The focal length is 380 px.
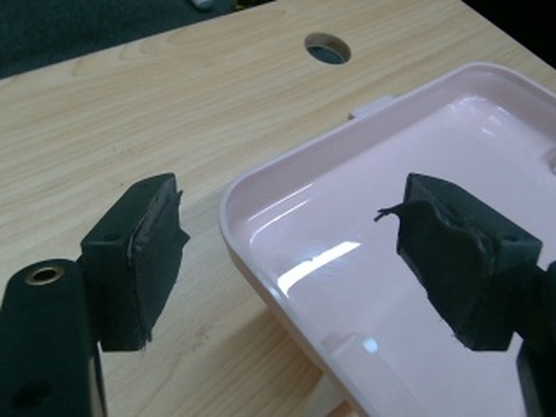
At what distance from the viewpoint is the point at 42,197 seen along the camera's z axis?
0.234 metres

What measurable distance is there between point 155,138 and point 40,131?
79mm

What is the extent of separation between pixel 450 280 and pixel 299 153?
0.324 ft

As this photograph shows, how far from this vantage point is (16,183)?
0.235 m

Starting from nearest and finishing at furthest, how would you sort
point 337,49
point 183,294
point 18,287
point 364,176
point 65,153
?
point 18,287, point 364,176, point 183,294, point 65,153, point 337,49

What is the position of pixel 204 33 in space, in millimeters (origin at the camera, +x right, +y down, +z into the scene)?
(-70, -164, 351)

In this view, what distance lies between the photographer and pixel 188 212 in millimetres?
254

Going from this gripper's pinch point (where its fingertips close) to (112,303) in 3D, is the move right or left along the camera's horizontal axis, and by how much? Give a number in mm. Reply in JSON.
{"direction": "left", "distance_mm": 33}

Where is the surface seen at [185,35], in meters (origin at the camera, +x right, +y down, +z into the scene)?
(-0.086, -0.160, 0.343)

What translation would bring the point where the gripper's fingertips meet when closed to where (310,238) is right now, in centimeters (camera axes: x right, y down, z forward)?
(1.5, 1.9, 7.0)

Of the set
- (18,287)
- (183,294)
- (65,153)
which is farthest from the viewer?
(65,153)

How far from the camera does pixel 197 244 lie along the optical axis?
0.243 metres

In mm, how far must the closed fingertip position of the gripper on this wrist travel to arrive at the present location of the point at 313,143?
71

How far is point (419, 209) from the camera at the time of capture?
96 mm

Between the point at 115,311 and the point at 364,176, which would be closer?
the point at 115,311

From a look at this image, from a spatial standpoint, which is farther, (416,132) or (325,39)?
(325,39)

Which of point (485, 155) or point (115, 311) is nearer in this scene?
point (115, 311)

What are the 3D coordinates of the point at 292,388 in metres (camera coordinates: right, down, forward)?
(0.008, 0.102, 0.213)

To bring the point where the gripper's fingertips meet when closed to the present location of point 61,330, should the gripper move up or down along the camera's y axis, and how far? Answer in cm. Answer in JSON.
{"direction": "down", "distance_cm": 2.3}

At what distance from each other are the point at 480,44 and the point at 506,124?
0.890 feet

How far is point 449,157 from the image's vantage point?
22.5 cm

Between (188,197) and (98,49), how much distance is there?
1.152m

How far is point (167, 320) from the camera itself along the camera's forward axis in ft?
0.706

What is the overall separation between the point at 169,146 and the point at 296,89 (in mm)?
131

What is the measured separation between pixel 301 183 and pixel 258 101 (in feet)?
0.527

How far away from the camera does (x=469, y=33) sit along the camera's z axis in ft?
1.513

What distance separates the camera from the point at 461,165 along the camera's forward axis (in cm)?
22.3
